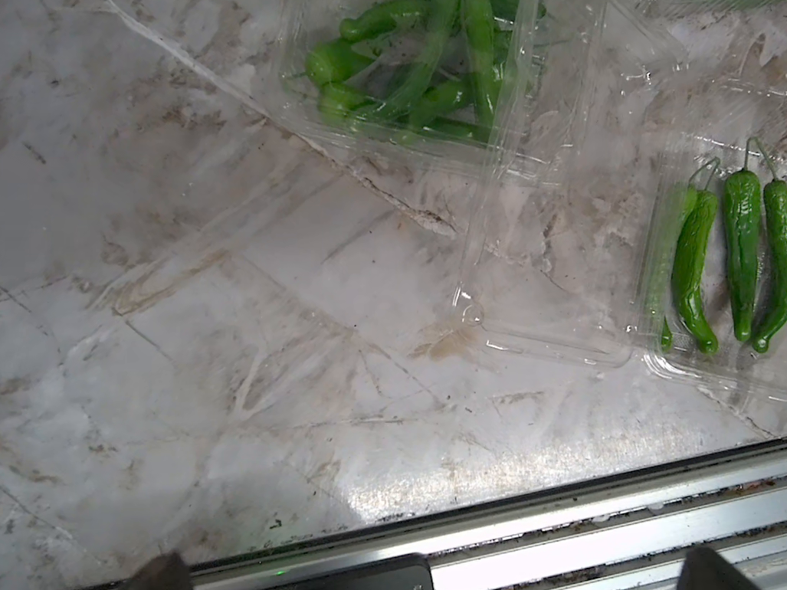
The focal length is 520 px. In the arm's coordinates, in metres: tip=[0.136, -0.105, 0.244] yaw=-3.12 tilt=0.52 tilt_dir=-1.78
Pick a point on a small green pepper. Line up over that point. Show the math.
Small green pepper: at (739, 188)
Where the gripper would land: (392, 379)
Offset right in the picture ≈ 0.226 m
Offset up in the picture ≈ 0.114 m
Picture right, in the arm's axes = (cos(yaw), sin(yaw)) = (cos(-3.12), sin(-3.12)) = (-1.000, -0.022)
Picture up, in the arm's axes = (-sin(yaw), cos(yaw)) = (0.022, -1.000)
Move = offset right · picture right + offset up · picture up = 0.226 · (-1.000, -0.022) + 0.114 · (0.022, -1.000) = (-0.223, -0.119) m
New position = tip + move = (0.136, -0.105) + (-0.223, -0.119) = (-0.087, -0.224) m
Length of the move = √((-0.223)² + (-0.119)²) = 0.253 m
Lined up before the move (within 0.02 m)? 0.253 ≥ 0.02, so no
